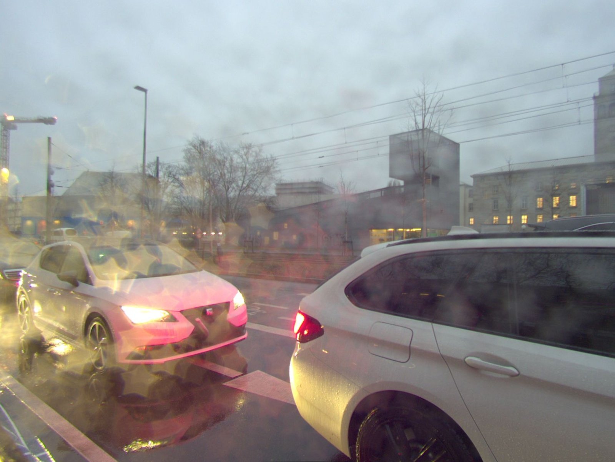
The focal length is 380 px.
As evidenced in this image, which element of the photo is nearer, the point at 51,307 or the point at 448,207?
the point at 51,307

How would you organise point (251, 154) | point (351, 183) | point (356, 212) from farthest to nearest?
point (251, 154), point (356, 212), point (351, 183)

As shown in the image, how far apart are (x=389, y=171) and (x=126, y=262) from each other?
4165cm

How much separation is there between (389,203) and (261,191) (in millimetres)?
38191

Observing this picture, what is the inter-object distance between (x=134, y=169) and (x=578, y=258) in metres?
80.1

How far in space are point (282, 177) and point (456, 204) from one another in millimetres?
40024

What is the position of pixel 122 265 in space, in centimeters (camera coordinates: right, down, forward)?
(-325, 58, 681)

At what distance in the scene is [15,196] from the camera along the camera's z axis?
36643mm

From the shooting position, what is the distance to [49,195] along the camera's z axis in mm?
30033

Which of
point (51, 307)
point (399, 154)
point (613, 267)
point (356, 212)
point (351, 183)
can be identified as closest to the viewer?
point (613, 267)

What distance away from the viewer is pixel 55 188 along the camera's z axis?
30.5 metres

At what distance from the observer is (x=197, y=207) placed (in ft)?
201

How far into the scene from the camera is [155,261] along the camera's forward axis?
6.34 meters

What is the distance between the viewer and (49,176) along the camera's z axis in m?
33.9

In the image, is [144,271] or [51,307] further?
[144,271]

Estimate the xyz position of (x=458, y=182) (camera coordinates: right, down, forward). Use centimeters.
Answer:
(1931, -596, 4856)

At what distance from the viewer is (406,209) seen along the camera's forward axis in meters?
43.6

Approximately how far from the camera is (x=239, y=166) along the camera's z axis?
240 ft

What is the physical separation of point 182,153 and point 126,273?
250 feet

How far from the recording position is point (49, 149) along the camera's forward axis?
3412cm

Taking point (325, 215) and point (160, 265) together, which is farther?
point (325, 215)

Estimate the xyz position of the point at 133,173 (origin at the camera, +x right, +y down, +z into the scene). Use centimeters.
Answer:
(-3311, -1054, 7359)

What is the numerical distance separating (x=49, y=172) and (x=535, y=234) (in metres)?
40.3
